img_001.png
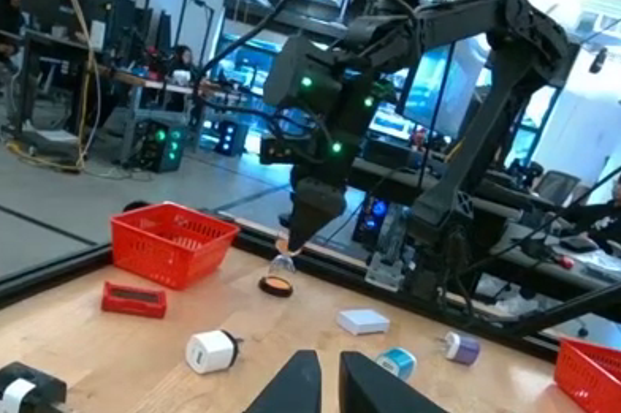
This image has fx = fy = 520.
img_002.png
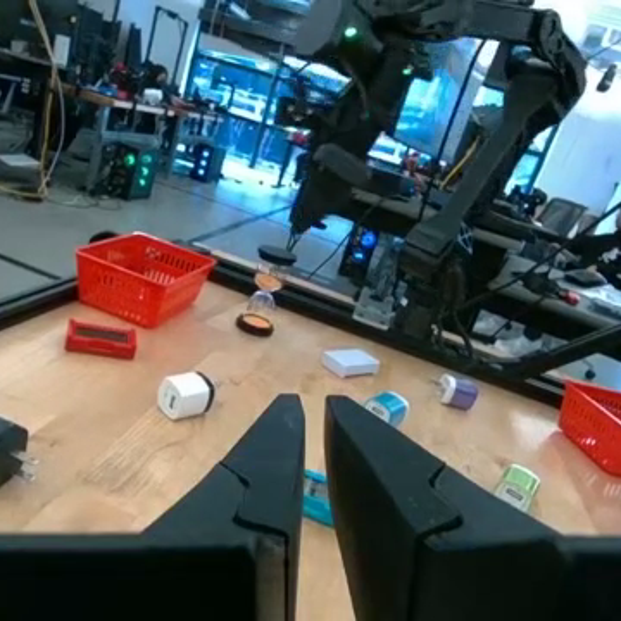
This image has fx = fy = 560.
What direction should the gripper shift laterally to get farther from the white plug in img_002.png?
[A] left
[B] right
B
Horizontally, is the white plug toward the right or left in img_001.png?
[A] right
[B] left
B
